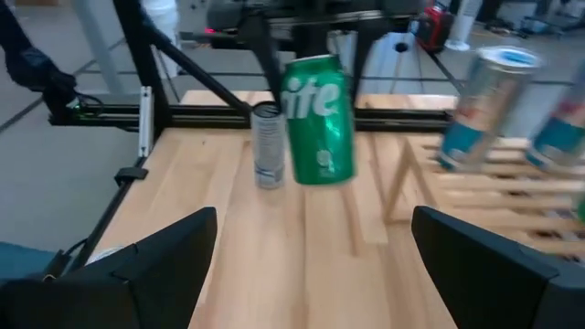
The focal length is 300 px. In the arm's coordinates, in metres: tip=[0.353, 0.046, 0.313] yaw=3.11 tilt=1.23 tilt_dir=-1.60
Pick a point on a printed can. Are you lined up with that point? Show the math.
Printed can: pixel (555, 150)
Where the gripper would land if lowered straight down: below the picture
Gap right in the picture ≈ 0.292 m
Gap up in the picture ≈ 0.200 m
Picture right, in the arm's axes = (cos(yaw), sin(yaw)) = (cos(3.11), sin(3.11)) = (-1.000, 0.032)
Picture up, in the arm's axes = (-sin(yaw), cos(yaw)) = (-0.032, -1.000)
Move = gap right * picture right + gap up * picture up = 0.292 * (-1.000, 0.032) + 0.200 * (-0.032, -1.000) = (-0.298, -0.191) m
Goal = tip + move = (0.353, 0.046) + (-0.298, -0.191) = (0.055, -0.145) m
Distance to move = sqrt((-0.298)^2 + (-0.191)^2) = 0.354 m
Lined up (within 0.02 m)? 0.354 >= 0.02, so no
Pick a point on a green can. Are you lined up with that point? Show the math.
Green can: pixel (313, 92)
Where the gripper would land if lowered straight down: below the picture
Gap right in the picture ≈ 0.010 m
Gap up in the picture ≈ 0.169 m
Picture right, in the arm's axes = (cos(yaw), sin(yaw)) = (cos(3.11), sin(3.11)) = (-1.000, 0.032)
Picture up, in the arm's axes = (-sin(yaw), cos(yaw)) = (-0.032, -1.000)
Move = gap right * picture right + gap up * picture up = 0.010 * (-1.000, 0.032) + 0.169 * (-0.032, -1.000) = (-0.015, -0.169) m
Goal = tip + move = (0.353, 0.046) + (-0.015, -0.169) = (0.338, -0.123) m
Distance to move = sqrt((-0.015)^2 + (-0.169)^2) = 0.170 m
Lined up (within 0.02 m)? 0.170 >= 0.02, so no
